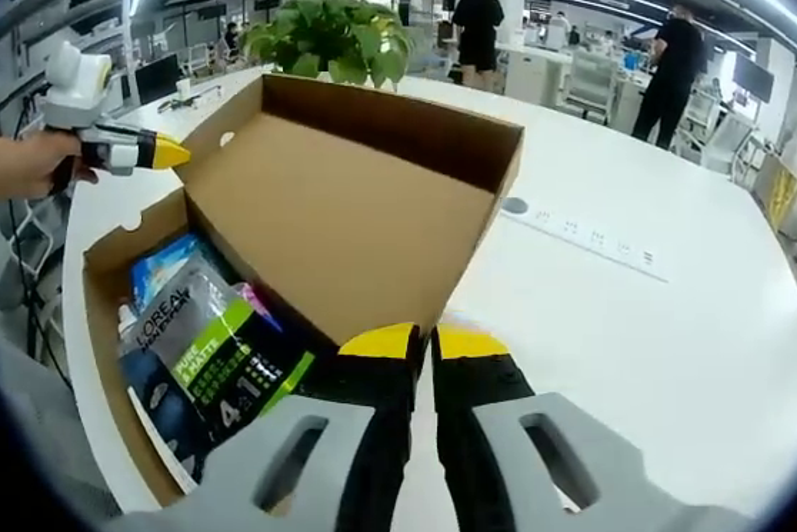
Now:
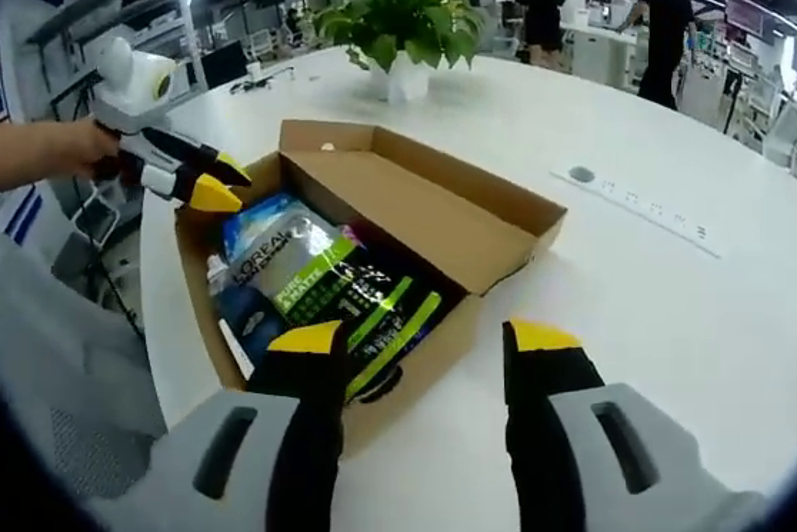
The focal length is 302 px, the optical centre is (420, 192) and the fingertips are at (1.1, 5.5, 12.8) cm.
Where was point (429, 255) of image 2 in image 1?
[330, 323]
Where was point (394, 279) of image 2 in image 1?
[295, 355]
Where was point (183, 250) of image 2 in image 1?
[90, 302]
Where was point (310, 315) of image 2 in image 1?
[211, 392]
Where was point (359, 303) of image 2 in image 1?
[258, 382]
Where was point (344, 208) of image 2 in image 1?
[242, 262]
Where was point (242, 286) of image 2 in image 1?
[144, 350]
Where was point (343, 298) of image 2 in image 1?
[241, 375]
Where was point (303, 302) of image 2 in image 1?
[202, 377]
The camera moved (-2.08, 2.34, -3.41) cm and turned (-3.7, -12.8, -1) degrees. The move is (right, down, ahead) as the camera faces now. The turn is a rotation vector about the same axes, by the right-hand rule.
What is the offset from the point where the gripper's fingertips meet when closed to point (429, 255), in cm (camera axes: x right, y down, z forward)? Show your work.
In image 1: (330, 323)
Lens distortion: too large to triangulate
Depth ~ 19.9 cm
Right of the camera = (x - centre x) * depth / focal length = (429 - 420) * 19.9 / 302 = 0.6 cm
Down from the camera = (y - centre y) * depth / focal length = (255 - 192) * 19.9 / 302 = 4.2 cm
From the fingertips = (right, down, depth) - fingertips = (0.6, 4.2, 19.9) - (1.1, 5.5, 12.8) = (-0.5, -1.3, 7.1) cm
Is that point where the fingertips would close? no
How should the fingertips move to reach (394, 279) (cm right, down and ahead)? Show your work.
In image 1: (295, 355)
Lens distortion: too large to triangulate
Depth ~ 19.4 cm
Right of the camera ~ -1.7 cm
Down from the camera ~ 5.8 cm
From the fingertips = (right, down, depth) - fingertips = (-1.7, 5.8, 19.4) - (1.1, 5.5, 12.8) = (-2.8, 0.3, 6.6) cm
Is that point where the fingertips would close? no
